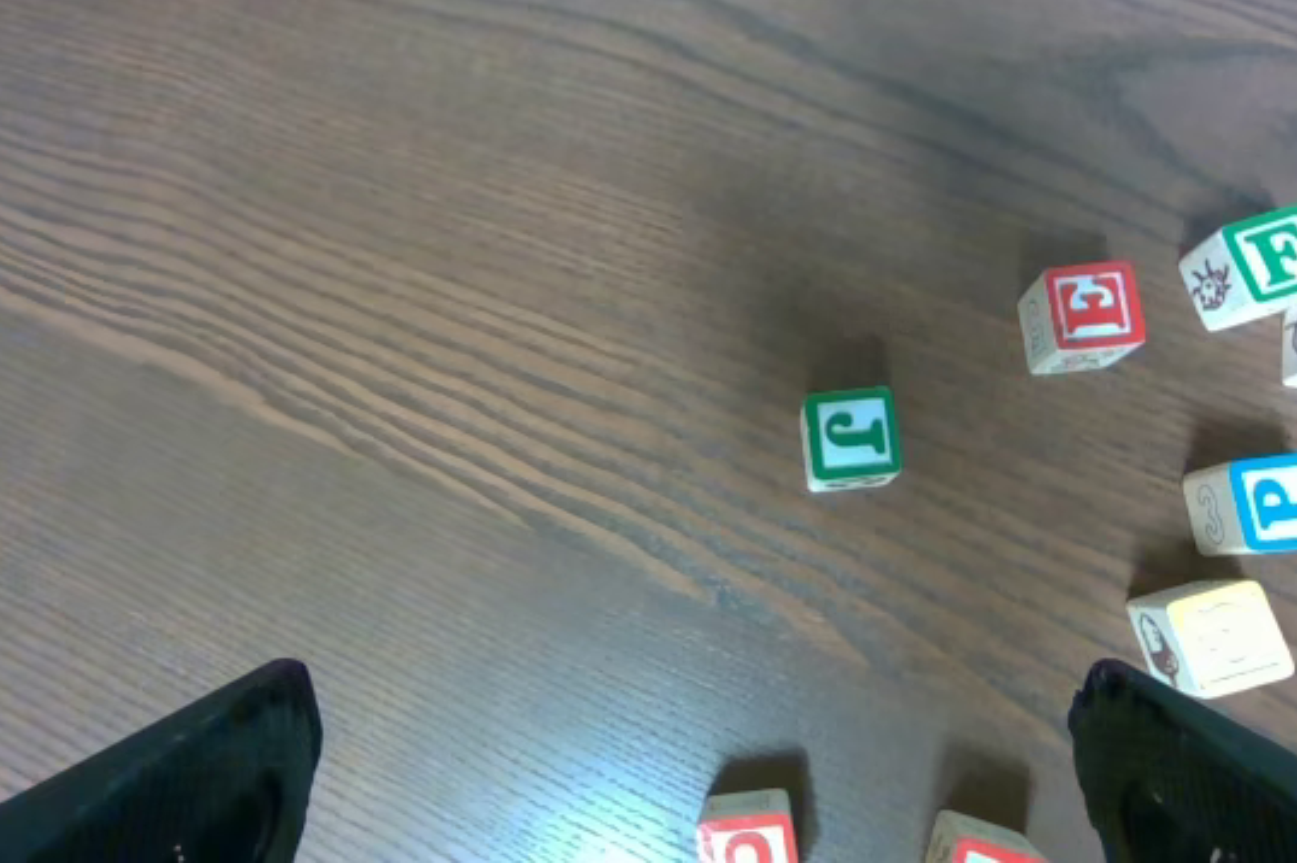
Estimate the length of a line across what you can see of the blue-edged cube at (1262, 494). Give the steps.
Actual size ≈ 3.0 cm
Endpoints: (1258, 460), (1269, 553)
Apparent size = √((1269 - 1258)² + (553 - 460)²) = 94 px
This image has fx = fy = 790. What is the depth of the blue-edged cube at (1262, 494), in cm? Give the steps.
Distance from the camera = focal length × actual size / apparent size = 790 × 3.0 / 94 = 25.2 cm
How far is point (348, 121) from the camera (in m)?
0.346
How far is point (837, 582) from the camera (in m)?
0.286
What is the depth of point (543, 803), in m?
0.281
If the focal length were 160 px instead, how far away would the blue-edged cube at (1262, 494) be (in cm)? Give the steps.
Distance from the camera = focal length × actual size / apparent size = 160 × 3.0 / 94 = 5.1 cm
